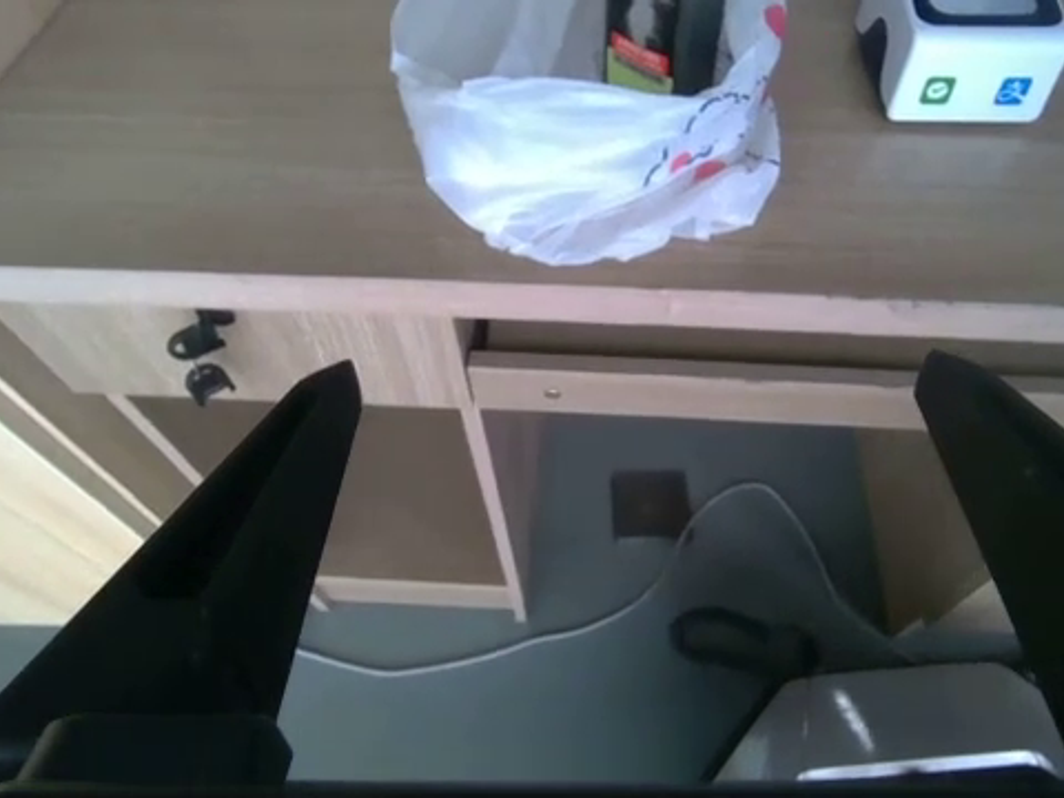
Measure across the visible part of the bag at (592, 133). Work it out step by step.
Physical span ≈ 19.3 cm
Opposite edges: (415, 133), (776, 133)
Span in the image = 776 - 415 = 361 px
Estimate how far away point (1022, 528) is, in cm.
10.0
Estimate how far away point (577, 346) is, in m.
0.49
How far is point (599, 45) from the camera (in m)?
0.49
